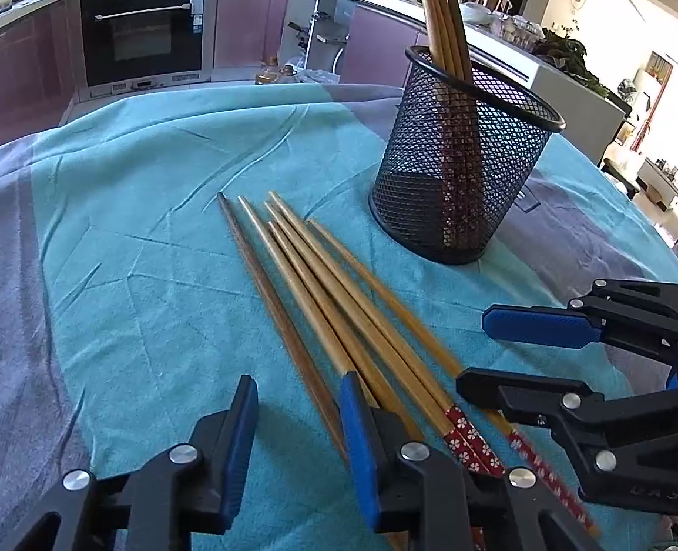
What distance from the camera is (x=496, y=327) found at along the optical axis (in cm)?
15.2

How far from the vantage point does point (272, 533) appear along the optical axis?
0.283 feet

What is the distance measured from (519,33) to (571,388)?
103.7 centimetres

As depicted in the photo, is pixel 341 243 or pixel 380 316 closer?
pixel 380 316

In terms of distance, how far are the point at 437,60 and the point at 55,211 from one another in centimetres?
20.9

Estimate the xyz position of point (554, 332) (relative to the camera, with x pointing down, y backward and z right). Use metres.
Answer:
(0.023, -0.138, 0.096)

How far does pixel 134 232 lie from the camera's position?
14.7 centimetres

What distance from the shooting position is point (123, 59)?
1.557 meters

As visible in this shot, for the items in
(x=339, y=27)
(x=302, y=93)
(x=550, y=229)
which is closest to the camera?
(x=550, y=229)

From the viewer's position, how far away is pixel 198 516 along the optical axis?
57 mm

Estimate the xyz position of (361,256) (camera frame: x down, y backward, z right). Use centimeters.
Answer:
(-0.9, -17.1, 1.0)

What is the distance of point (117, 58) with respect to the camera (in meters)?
1.532

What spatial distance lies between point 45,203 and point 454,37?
0.231 metres

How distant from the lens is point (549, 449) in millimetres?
124

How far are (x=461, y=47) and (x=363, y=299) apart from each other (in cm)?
14.1

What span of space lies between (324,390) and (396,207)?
100 millimetres

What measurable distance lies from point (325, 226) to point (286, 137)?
88 mm

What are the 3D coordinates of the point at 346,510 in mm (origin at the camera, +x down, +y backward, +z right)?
(73, -96, 4)

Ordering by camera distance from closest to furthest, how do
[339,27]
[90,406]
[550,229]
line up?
[90,406]
[550,229]
[339,27]

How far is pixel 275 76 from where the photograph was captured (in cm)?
150.9

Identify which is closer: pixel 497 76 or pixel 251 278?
pixel 251 278

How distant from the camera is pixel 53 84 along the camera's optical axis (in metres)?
1.168

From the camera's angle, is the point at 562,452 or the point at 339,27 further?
the point at 339,27
